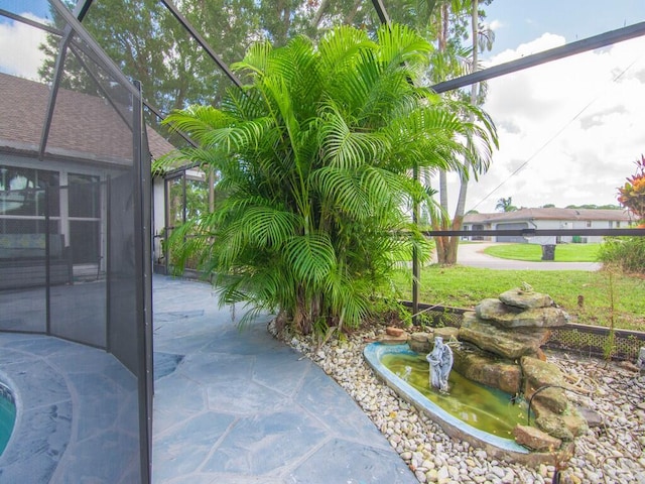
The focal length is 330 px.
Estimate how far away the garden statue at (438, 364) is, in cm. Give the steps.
Edges: (442, 337), (433, 388)
Actual span ≈ 35.8 cm
Span in pixels = √((442 - 433)² + (388 - 337)²) = 52 px
Distance = focal length · actual span / span in pixels = 330 · 35.8 / 52 = 227.2 cm
